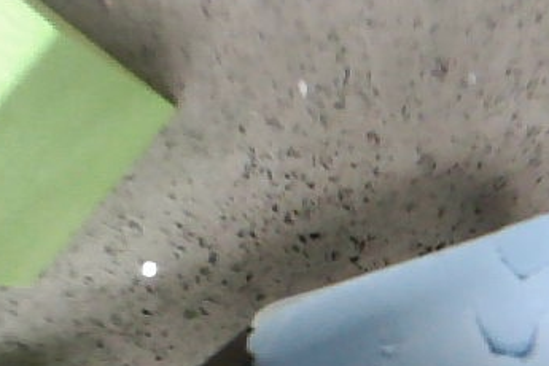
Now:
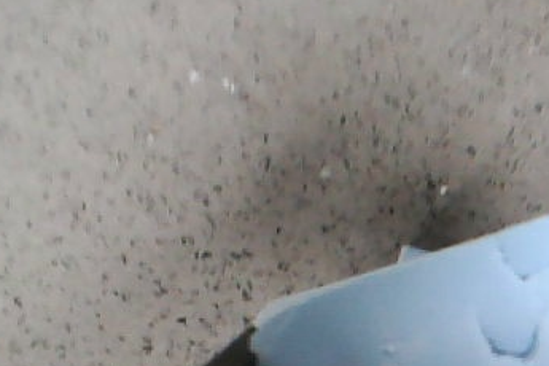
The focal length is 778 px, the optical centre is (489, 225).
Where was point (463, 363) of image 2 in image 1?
moved
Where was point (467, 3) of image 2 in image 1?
out of view
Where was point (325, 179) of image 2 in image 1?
out of view
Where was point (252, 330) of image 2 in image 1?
on the gripper
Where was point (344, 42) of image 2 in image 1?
out of view
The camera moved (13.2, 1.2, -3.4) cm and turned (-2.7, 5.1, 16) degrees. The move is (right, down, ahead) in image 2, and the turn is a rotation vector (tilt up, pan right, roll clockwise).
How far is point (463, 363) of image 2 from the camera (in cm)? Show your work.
Same point in image 1: it moved, so can't triangulate
Depth by eye: about 10.7 cm
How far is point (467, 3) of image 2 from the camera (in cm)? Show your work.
Same point in image 1: out of view, so can't triangulate
Depth by eye: about 26.2 cm
